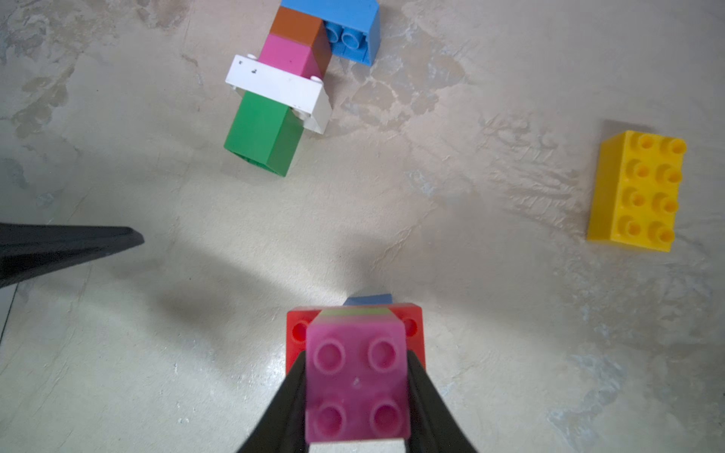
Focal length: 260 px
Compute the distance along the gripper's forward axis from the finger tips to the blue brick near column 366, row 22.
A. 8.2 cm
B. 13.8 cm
B
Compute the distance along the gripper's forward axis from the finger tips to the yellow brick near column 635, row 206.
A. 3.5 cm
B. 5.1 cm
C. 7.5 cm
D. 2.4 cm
C
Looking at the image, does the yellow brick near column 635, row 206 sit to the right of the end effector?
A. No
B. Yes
B
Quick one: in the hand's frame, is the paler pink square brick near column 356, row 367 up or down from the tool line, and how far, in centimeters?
up by 1.5 cm
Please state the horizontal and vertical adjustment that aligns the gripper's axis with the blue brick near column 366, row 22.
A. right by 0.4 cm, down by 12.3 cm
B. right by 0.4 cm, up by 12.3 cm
B
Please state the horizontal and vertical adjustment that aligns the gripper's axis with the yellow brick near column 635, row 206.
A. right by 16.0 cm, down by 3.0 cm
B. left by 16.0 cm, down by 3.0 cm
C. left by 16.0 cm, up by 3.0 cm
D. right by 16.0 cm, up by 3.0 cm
D
